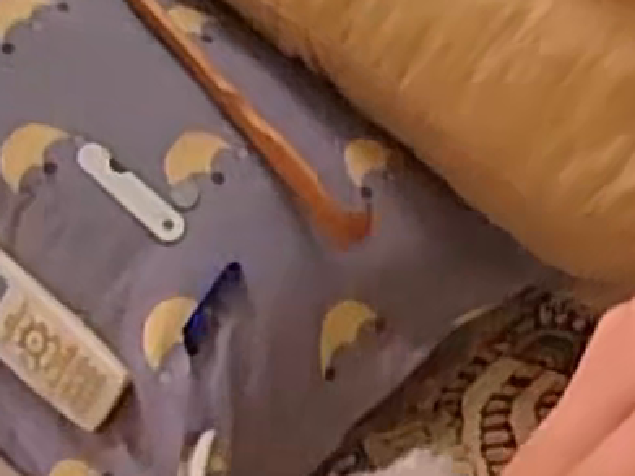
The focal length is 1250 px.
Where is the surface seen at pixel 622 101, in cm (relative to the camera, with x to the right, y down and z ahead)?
(19.1, -8.5, 77.0)

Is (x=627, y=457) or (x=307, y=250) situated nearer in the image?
(x=627, y=457)

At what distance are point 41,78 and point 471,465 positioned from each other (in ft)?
1.302

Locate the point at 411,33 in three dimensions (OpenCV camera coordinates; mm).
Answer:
(62, -135, 815)

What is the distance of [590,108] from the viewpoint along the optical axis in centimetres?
77.6

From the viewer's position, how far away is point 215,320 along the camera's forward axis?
2.643 feet

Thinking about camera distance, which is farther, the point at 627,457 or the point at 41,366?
the point at 41,366

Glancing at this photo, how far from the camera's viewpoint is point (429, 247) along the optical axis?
2.804 ft

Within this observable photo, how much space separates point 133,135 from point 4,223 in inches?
3.95

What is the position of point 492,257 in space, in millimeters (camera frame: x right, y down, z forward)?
(123, 14, 877)

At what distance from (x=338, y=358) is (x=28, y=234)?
0.715 feet

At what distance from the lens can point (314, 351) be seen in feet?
2.773

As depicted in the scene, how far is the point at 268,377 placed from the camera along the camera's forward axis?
32.61 inches

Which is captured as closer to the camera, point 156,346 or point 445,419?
point 156,346

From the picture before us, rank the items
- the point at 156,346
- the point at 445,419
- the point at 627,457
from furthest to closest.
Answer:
the point at 445,419
the point at 156,346
the point at 627,457

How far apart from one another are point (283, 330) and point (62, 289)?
141 millimetres

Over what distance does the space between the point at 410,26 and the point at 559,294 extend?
0.233 meters

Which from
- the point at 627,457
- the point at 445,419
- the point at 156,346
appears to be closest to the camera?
the point at 627,457

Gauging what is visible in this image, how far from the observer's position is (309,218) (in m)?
0.832

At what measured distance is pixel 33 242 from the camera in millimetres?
815

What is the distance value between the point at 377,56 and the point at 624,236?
0.202m

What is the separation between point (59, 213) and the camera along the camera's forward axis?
2.683 feet

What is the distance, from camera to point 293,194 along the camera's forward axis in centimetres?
83.6
